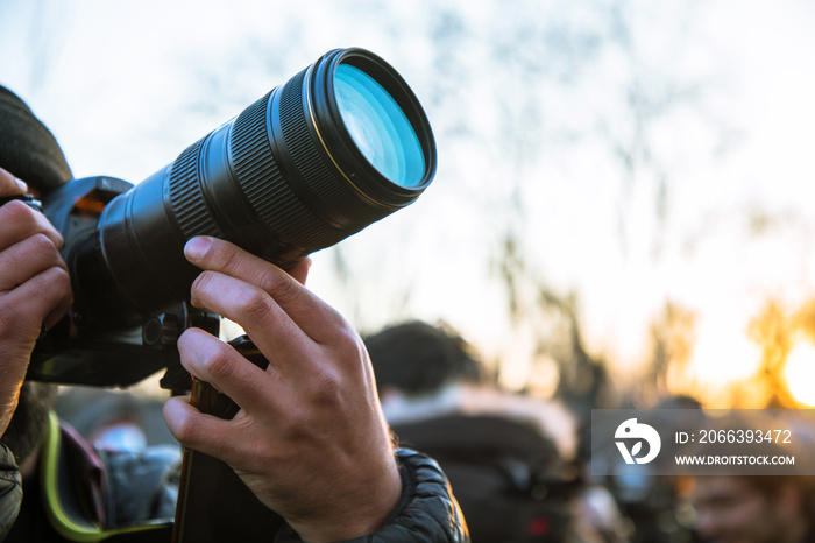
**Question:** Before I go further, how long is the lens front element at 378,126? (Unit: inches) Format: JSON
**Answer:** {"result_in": 2.8}

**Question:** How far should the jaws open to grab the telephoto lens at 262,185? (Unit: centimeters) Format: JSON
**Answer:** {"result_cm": 7.3}

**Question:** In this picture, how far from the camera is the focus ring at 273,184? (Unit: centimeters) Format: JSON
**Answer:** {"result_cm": 47.0}

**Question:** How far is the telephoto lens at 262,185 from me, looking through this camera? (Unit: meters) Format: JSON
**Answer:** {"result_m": 0.472}

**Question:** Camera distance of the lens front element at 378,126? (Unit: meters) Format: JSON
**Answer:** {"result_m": 0.498}

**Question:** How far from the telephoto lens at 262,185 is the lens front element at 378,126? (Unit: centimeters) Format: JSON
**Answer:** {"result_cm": 6.8}

